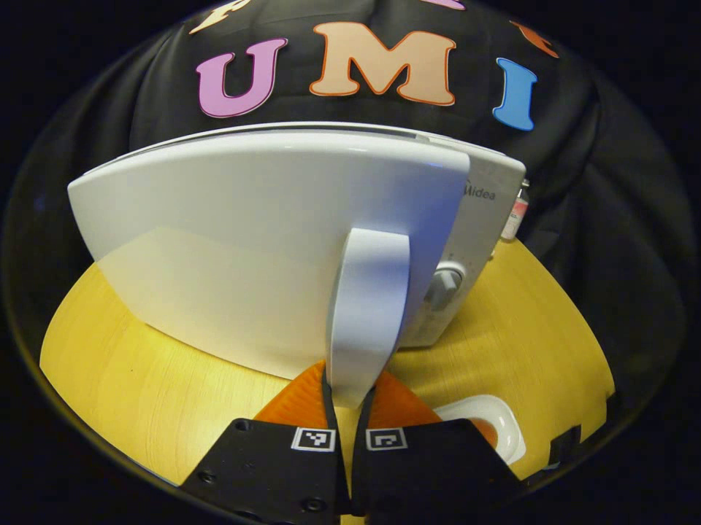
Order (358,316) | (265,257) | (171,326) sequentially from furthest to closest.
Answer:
(171,326)
(265,257)
(358,316)

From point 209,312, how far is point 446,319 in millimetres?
206

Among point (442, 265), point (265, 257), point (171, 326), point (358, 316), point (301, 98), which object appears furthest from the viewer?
point (301, 98)

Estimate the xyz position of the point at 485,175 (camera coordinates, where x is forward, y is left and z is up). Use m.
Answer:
(0.112, -0.079, 0.059)

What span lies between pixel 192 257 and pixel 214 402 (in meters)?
0.203

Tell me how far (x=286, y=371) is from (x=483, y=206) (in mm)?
220

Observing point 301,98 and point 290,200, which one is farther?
point 301,98

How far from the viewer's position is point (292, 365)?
0.573 feet

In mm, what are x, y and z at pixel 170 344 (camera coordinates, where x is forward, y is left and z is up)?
(227, 244, -125)

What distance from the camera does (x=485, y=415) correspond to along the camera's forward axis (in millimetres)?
170

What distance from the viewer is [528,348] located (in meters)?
0.245

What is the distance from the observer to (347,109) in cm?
44.8

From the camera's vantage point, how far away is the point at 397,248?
3.08 inches

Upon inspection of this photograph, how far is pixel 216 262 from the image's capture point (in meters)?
0.105

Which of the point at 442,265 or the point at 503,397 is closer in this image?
the point at 442,265

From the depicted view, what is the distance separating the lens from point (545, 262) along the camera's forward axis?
2.214 feet

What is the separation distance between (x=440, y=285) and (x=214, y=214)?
14.9 cm

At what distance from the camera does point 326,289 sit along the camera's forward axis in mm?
106

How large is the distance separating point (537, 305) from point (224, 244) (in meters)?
0.461

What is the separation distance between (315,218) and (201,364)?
10.41 inches

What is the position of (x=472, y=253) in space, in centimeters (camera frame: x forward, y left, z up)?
(15.1, -8.7, 0.8)

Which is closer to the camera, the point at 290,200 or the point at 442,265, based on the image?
the point at 290,200

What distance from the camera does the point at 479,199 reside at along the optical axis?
12.4 centimetres
